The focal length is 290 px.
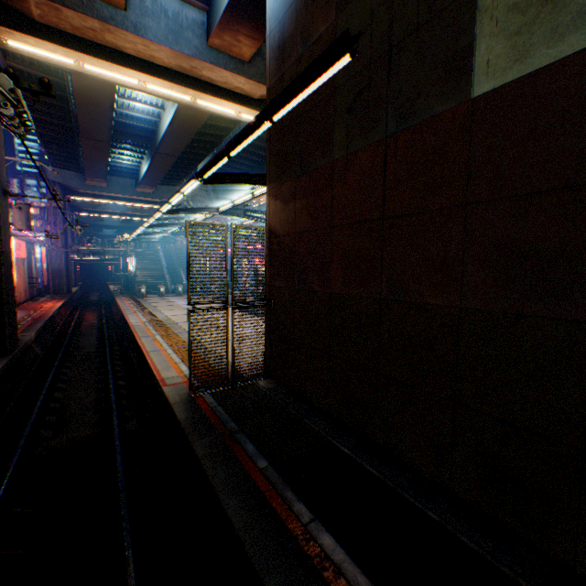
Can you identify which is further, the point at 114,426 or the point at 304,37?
the point at 114,426

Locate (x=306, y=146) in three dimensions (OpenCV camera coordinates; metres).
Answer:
(0.34, -3.77, 7.51)

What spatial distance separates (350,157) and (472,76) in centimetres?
247

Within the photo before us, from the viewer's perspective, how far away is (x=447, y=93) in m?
4.48

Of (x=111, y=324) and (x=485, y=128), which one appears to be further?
(x=111, y=324)

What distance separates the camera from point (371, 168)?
5770 mm

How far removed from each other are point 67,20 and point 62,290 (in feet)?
113

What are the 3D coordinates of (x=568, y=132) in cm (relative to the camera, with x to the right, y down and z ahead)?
(315, -184, 336)

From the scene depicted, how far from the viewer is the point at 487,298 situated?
4.12 m

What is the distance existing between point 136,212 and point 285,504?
192 ft

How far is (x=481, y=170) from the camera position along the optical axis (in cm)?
413

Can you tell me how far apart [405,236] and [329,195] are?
2.38 meters

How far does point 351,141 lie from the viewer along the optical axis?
20.3ft

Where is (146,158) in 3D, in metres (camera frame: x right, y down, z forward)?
(-15.31, -14.06, 30.72)

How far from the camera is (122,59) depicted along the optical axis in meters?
13.0

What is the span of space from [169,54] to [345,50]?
525 inches

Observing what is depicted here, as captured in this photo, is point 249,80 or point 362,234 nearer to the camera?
point 362,234

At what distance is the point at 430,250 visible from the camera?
15.8ft

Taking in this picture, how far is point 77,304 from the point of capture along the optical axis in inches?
1499

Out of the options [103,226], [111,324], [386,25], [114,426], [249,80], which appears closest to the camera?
[386,25]

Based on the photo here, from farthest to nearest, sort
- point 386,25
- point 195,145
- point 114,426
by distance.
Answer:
point 195,145, point 114,426, point 386,25

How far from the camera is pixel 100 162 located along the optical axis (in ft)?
96.1

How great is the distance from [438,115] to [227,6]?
12.1 m
